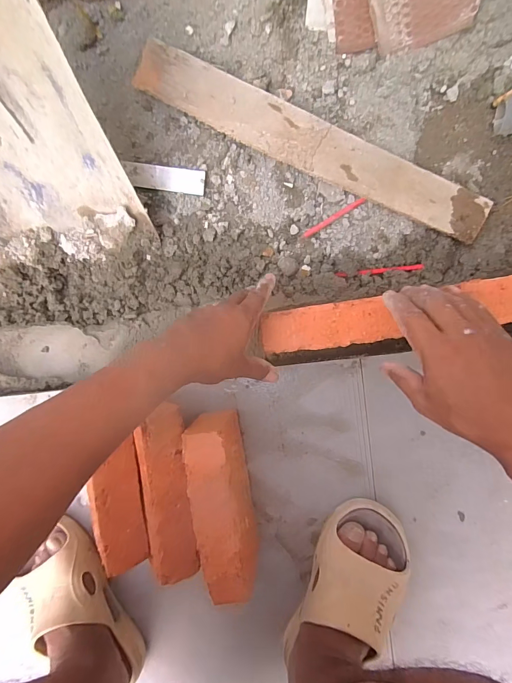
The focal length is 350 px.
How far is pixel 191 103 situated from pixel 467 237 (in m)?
0.41

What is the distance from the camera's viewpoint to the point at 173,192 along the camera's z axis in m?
0.50

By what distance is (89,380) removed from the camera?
0.26m

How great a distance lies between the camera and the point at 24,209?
1.650 ft

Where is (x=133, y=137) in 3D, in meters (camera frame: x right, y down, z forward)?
(-0.171, -0.285, 0.486)

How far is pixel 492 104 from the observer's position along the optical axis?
452mm

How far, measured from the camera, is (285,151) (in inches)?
18.18

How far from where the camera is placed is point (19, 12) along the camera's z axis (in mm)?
311

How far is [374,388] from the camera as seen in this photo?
17.22 inches

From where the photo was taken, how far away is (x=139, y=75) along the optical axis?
465 mm

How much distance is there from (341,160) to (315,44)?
0.15 meters

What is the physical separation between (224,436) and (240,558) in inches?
5.26

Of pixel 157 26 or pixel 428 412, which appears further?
pixel 157 26

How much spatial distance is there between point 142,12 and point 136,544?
0.66 meters

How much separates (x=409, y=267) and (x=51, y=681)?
2.141 ft

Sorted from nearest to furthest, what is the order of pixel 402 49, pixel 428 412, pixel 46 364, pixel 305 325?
pixel 428 412 < pixel 305 325 < pixel 402 49 < pixel 46 364

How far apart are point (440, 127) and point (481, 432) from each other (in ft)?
1.39

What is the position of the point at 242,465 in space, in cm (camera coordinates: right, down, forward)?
(-1.7, 15.9, 44.5)

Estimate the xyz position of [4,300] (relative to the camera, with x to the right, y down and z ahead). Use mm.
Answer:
(-402, -66, 558)

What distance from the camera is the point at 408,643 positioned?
1.491ft

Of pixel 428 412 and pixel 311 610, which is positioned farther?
pixel 311 610

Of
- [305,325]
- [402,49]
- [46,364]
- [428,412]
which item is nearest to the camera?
[428,412]
